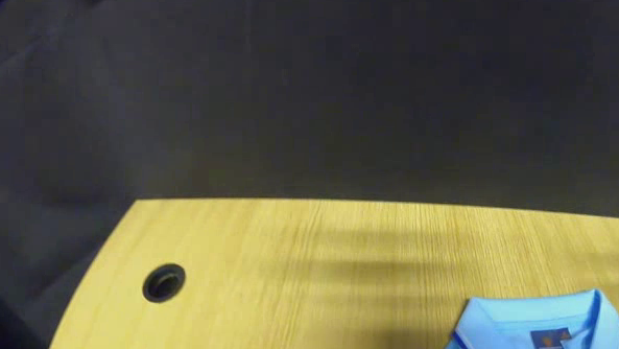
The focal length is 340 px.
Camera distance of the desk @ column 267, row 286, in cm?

The camera is 34.2 centimetres from the desk @ column 267, row 286.

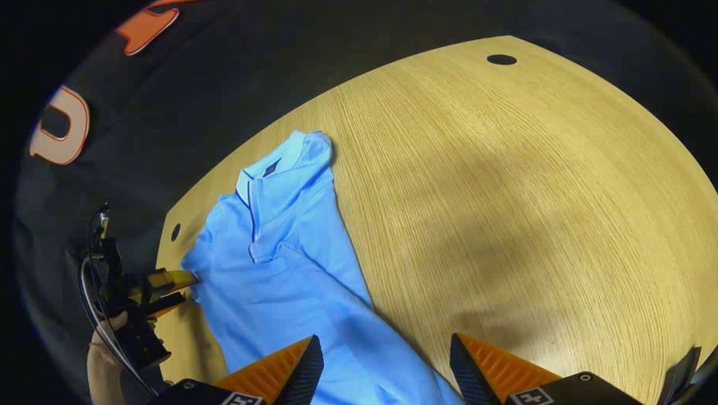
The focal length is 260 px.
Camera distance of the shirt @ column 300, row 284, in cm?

The camera is 23.8 centimetres from the shirt @ column 300, row 284.

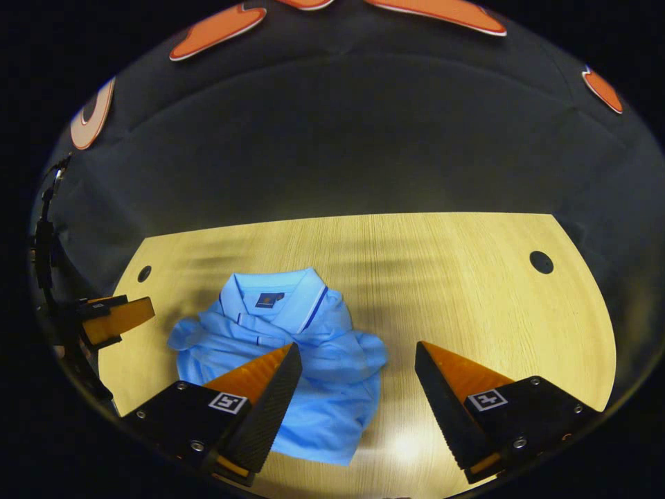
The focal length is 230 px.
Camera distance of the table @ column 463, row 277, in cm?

The camera is 27.7 centimetres from the table @ column 463, row 277.

